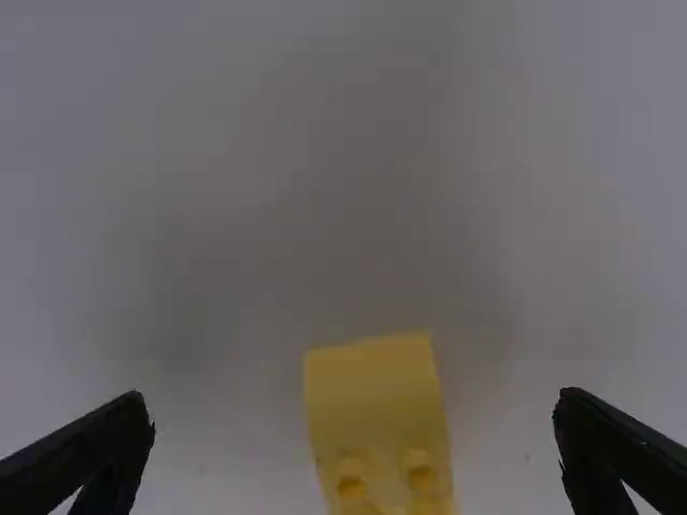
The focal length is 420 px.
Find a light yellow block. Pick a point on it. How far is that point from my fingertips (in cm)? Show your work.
Where the fingertips would meet: at (354, 413), depth ≈ 9.5 cm
Light yellow block: at (373, 397), depth ≈ 9.9 cm
Forward = object depth - fingertip depth = 9.9 - 9.5 = 0.4 cm
Right of the fingertips ≈ 0.4 cm
Down from the fingertips ≈ -0.2 cm
Distance = √(forward² + right² + down²) = √(0.4² + 0.4² + (-0.2)²) = 0.6 cm
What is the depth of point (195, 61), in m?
0.088
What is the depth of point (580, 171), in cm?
9.7
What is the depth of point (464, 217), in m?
0.101
